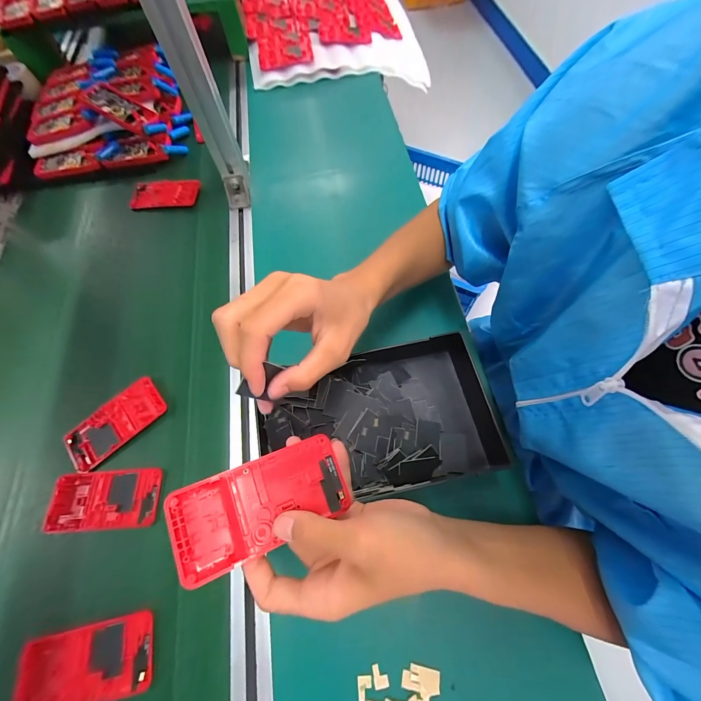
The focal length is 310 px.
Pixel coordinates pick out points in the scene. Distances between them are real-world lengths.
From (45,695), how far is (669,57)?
694 mm

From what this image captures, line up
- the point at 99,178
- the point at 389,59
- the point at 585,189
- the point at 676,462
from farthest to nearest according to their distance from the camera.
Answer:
the point at 389,59 > the point at 99,178 > the point at 585,189 > the point at 676,462

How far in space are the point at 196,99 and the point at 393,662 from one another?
705 mm

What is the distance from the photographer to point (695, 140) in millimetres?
162

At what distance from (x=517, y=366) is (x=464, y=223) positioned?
0.519ft

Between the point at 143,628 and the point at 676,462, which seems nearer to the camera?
the point at 676,462

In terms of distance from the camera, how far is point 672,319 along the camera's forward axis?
0.172 meters

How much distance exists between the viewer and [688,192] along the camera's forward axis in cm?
16.4

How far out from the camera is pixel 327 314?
239 millimetres

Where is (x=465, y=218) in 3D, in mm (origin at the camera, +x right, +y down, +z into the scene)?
(120, -137, 327)

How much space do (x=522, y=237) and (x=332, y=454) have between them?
243 millimetres

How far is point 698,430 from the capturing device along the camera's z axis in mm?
163

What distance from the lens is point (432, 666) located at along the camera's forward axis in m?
0.299

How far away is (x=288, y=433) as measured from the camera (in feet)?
1.113

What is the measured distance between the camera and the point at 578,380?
24.5cm

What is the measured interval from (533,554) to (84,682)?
16.86 inches

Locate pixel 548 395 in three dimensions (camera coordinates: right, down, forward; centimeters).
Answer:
(17.5, 4.0, 27.8)

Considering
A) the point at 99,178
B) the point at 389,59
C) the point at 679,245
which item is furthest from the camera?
the point at 389,59

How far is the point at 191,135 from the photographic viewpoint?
2.101 feet

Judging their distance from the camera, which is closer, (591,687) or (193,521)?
(193,521)

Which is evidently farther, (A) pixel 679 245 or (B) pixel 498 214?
(B) pixel 498 214

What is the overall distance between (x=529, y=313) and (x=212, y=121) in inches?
20.01

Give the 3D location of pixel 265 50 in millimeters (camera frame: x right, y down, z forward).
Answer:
(-193, -680, 711)
